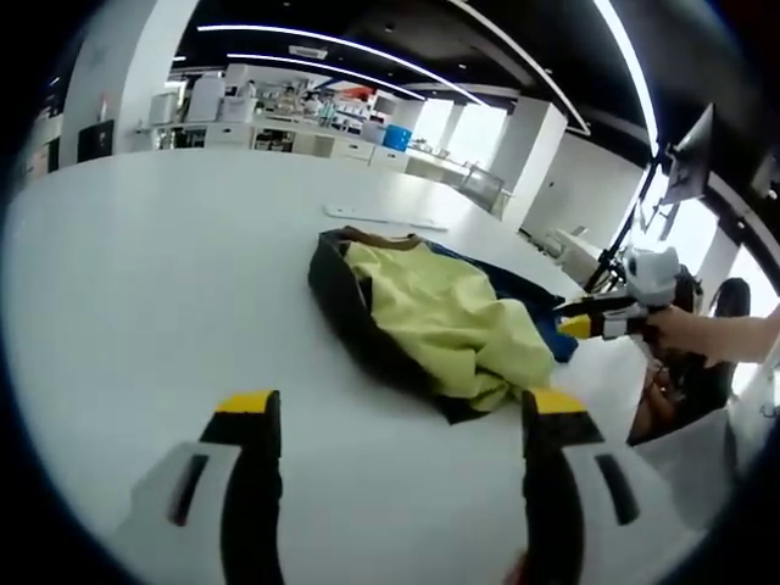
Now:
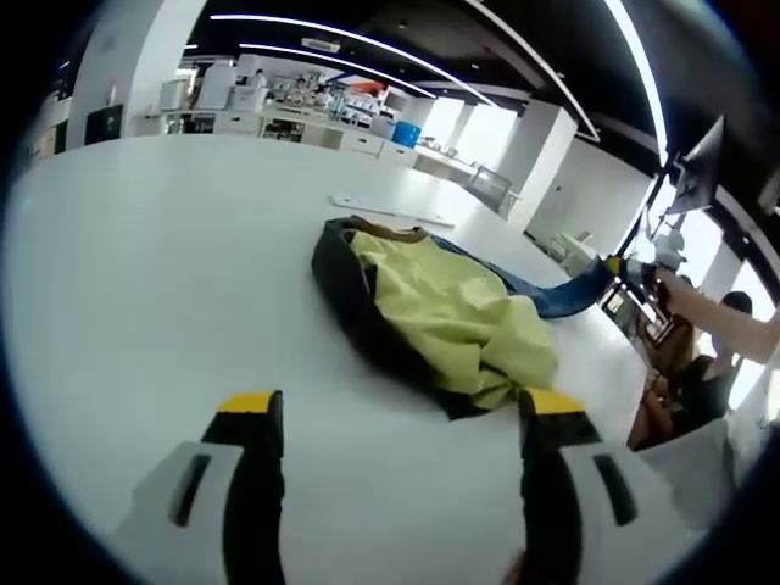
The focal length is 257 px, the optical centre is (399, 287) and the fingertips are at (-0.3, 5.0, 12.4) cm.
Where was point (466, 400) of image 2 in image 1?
[465, 404]
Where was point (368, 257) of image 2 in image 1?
[363, 269]
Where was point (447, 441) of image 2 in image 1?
[447, 445]
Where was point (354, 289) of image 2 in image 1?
[349, 301]
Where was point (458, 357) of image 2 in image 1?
[454, 363]
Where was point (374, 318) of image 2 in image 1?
[371, 330]
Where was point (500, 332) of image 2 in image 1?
[494, 335]
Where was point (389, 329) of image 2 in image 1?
[385, 340]
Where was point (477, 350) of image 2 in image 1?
[472, 355]
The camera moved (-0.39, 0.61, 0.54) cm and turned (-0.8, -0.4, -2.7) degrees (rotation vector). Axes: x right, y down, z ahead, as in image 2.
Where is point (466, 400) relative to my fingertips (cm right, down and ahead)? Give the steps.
In image 1: (465, 404)
Lens distortion: small
With the camera's turn undone = (465, 404) rotated by (0.8, 0.4, 2.7) degrees = (461, 403)
Parallax in x = 461 - 466 = -5 px, too small to triangulate
Depth by eye ~ 21.0 cm
Right of the camera ~ 6.0 cm
Down from the camera ~ 10.2 cm
From the fingertips = (right, down, depth) - fingertips = (6.0, 10.2, 21.0) - (-0.3, 5.0, 12.4) = (6.3, 5.2, 8.6) cm
If I closed now, would that point be between the fingertips? no
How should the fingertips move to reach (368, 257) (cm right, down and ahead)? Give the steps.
In image 1: (363, 269)
Lens distortion: small
With the camera's turn undone = (363, 269) rotated by (0.8, 0.4, 2.7) degrees = (366, 264)
Parallax in y = 264 - 257 = 7 px, too small to triangulate
Depth by eye ~ 27.0 cm
Right of the camera = (x - centre x) * depth / focal length = (368 - 399) * 27.0 / 257 = -3.3 cm
Down from the camera = (y - centre y) * depth / focal length = (257 - 287) * 27.0 / 257 = -3.2 cm
From the fingertips = (right, down, depth) - fingertips = (-3.3, -3.2, 27.0) - (-0.3, 5.0, 12.4) = (-3.0, -8.2, 14.6) cm
If I closed now, would that point be between the fingertips? no
